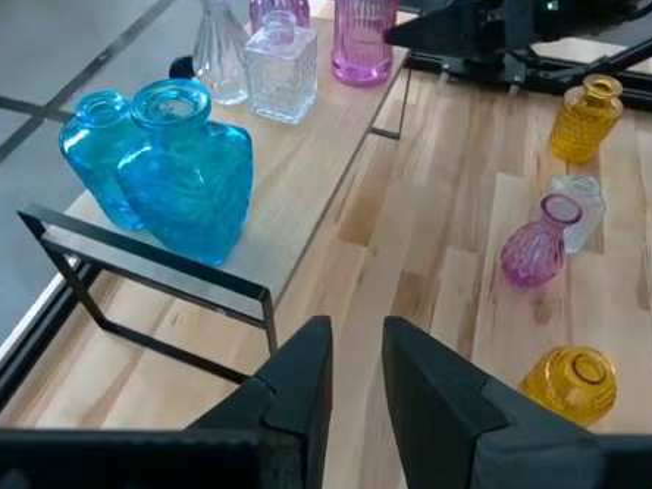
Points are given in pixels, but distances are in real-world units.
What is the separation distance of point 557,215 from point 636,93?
429mm

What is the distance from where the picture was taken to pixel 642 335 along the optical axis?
0.49 m

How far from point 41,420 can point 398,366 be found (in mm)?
448

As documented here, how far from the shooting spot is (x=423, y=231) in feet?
1.86

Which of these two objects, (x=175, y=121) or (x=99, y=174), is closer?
(x=175, y=121)

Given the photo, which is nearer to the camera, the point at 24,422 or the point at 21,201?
the point at 24,422

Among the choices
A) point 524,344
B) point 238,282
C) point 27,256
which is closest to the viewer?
point 238,282

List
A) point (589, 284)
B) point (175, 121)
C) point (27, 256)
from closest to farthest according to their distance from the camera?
point (175, 121), point (589, 284), point (27, 256)

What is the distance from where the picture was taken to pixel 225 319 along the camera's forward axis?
49.0 cm

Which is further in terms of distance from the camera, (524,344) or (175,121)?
(524,344)

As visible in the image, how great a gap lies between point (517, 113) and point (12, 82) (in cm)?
233.0

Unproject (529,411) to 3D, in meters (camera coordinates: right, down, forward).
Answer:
(0.027, 0.022, 0.063)

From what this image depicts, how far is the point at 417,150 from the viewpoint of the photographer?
2.157 feet

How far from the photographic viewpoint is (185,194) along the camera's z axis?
28.7 centimetres

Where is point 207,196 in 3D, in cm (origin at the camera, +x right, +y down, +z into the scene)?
(-7.3, -3.0, 29.3)

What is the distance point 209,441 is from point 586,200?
1.786 feet

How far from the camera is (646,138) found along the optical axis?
0.68m

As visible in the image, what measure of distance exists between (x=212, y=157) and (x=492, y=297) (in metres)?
0.35

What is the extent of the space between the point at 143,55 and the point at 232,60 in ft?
7.24

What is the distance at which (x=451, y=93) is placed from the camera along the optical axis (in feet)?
2.43

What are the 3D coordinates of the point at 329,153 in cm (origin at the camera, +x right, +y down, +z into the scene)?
(0.3, -8.2, 43.3)

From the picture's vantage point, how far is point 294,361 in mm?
79

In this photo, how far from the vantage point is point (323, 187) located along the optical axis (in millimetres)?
406
